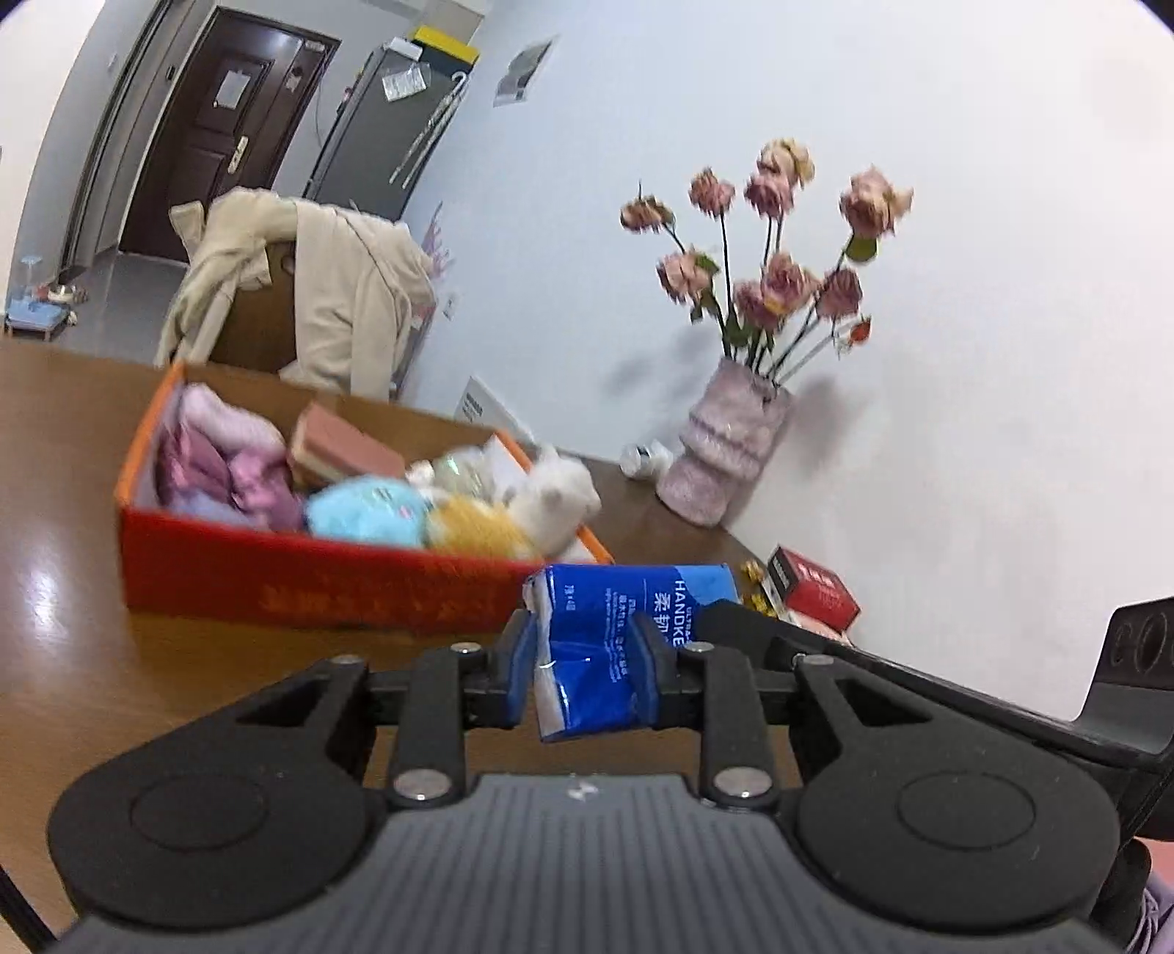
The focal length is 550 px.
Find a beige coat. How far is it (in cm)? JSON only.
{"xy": [316, 301], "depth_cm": 93.7}
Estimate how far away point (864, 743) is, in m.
0.064
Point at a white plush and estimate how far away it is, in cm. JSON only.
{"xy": [558, 496], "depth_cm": 38.8}
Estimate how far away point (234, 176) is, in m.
3.100
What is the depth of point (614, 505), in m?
0.722
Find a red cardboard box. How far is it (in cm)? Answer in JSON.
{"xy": [316, 580], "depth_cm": 27.4}
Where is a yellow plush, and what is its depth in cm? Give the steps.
Location: (478, 529)
Opposite edges: (427, 522), (525, 532)
Size in pixels = sqrt((525 - 427)^2 + (532 - 522)^2) = 99 px
Physical size ≈ 7.3 cm
Depth = focal length * physical size / size in pixels = 550 * 7.3 / 99 = 40.6 cm
